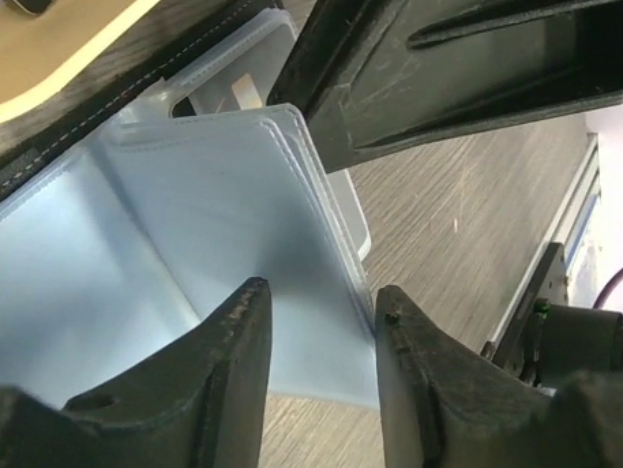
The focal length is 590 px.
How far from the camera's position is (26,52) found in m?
0.103

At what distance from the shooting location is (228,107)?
162 mm

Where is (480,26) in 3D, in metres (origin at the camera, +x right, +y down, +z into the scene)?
(0.036, -0.044, 0.124)

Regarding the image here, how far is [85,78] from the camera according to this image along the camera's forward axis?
142mm

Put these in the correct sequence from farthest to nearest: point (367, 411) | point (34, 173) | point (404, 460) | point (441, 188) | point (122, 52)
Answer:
point (441, 188), point (367, 411), point (122, 52), point (34, 173), point (404, 460)

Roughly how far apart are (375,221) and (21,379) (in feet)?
0.537

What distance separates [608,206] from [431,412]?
699 millimetres

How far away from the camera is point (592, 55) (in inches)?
5.31

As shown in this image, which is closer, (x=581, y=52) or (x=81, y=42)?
(x=81, y=42)

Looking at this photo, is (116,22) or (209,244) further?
(209,244)

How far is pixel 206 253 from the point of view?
14.4 centimetres

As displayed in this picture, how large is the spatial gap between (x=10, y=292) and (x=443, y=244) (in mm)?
239

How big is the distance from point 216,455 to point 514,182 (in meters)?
0.379

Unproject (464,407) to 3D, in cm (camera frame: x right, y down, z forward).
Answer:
(1.8, 2.1, 7.1)

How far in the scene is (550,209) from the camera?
0.497 meters

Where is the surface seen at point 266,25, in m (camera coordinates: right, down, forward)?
(-0.013, -0.061, 0.172)

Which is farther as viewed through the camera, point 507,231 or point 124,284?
point 507,231

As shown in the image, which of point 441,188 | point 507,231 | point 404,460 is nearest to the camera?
point 404,460

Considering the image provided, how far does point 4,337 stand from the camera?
12.0 centimetres

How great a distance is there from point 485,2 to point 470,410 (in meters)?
0.092

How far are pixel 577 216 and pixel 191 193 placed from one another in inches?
21.43

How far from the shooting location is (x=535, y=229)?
1.523 feet

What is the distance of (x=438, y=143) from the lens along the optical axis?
0.308 meters
